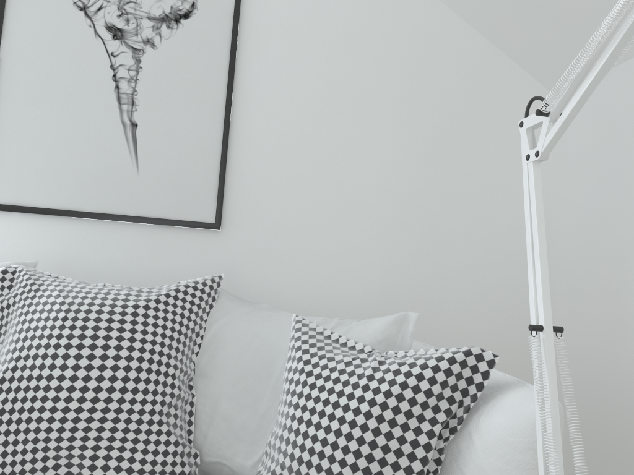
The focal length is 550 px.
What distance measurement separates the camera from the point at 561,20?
1.66 meters

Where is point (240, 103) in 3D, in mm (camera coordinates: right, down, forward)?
(-248, -436, 1784)

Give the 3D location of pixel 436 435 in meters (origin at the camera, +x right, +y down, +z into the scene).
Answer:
(0.19, 0.32, 0.88)

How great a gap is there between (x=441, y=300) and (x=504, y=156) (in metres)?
0.56

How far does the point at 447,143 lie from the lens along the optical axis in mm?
1899

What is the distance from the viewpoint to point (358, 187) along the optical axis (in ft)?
6.02

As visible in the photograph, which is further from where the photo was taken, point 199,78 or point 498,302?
point 498,302

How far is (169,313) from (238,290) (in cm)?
50

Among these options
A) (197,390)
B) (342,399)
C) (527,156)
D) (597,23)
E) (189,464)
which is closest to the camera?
(527,156)

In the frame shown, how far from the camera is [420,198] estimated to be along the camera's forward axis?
1870 mm

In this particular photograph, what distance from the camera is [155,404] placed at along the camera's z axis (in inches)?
44.3

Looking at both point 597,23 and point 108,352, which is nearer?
point 108,352

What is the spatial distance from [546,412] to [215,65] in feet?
5.08

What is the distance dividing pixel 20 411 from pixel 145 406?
232 millimetres

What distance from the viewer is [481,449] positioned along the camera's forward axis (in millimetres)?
844

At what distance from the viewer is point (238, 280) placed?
5.74 ft

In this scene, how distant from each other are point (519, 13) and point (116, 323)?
1506 millimetres

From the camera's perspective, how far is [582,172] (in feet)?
5.90

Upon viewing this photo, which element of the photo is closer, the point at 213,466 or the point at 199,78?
the point at 213,466

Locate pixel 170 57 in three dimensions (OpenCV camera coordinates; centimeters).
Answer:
(-47, -57, 174)

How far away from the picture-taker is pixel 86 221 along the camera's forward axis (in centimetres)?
168

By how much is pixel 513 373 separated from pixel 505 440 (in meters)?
1.16

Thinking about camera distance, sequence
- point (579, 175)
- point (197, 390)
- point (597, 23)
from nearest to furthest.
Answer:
point (197, 390) < point (597, 23) < point (579, 175)
